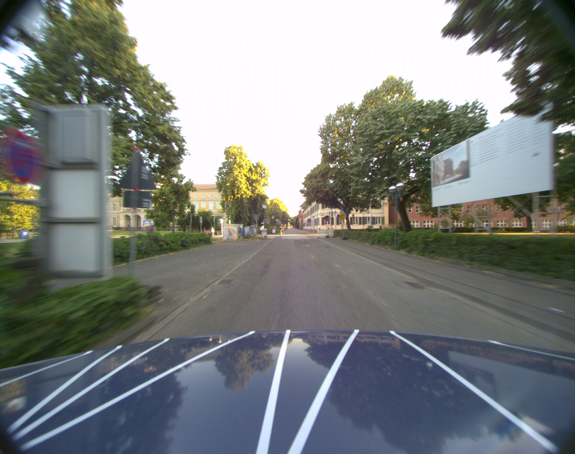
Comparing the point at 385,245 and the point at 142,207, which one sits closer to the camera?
the point at 142,207

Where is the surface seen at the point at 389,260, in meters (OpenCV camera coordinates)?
(4.66, 1.44, 9.32)

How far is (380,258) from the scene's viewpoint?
394 inches

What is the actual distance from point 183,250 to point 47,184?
10.7m

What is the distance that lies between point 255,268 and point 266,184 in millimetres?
44113

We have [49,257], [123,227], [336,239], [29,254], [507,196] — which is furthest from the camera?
[336,239]

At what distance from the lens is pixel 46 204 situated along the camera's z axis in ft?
9.45

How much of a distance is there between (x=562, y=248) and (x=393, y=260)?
5.05 metres

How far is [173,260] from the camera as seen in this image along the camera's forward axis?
389 inches

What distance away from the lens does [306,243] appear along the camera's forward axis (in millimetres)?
19074

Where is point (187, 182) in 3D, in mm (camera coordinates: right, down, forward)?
(-12471, -5795, 24793)

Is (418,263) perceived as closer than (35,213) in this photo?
No

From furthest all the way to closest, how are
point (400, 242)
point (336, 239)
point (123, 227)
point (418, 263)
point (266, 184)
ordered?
point (266, 184) > point (336, 239) > point (400, 242) > point (418, 263) > point (123, 227)

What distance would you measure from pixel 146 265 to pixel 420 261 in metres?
11.7

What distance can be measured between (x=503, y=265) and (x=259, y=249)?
12480mm

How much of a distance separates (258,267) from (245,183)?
40.1 metres

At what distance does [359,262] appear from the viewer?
31.3 ft

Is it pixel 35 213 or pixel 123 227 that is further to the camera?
pixel 123 227

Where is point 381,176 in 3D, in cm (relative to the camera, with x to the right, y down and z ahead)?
(740, -421, 1616)

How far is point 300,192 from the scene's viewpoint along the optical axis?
25.9m

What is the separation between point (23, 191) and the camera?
2293 mm

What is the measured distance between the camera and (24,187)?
7.59ft

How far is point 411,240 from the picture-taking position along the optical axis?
33.6ft
